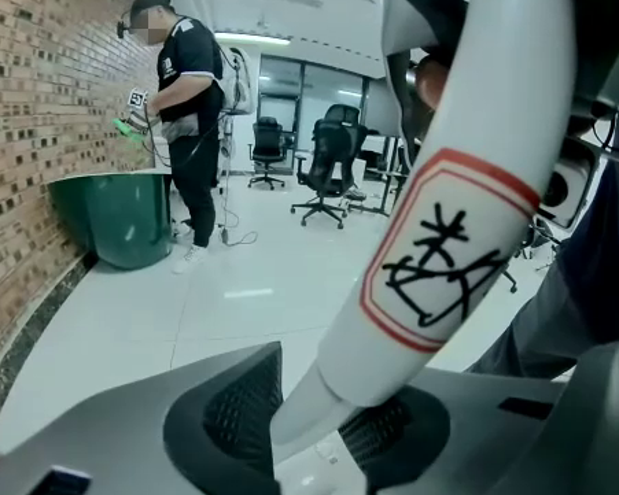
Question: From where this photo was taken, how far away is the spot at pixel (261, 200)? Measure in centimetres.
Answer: 266.5

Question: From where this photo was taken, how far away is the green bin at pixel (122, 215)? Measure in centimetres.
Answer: 85.0

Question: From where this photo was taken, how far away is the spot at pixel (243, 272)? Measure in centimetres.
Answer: 129.4

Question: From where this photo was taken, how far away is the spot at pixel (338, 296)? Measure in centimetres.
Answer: 119.8

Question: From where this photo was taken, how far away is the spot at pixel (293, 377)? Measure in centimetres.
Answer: 74.1

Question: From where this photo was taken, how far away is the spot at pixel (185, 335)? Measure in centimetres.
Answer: 81.7

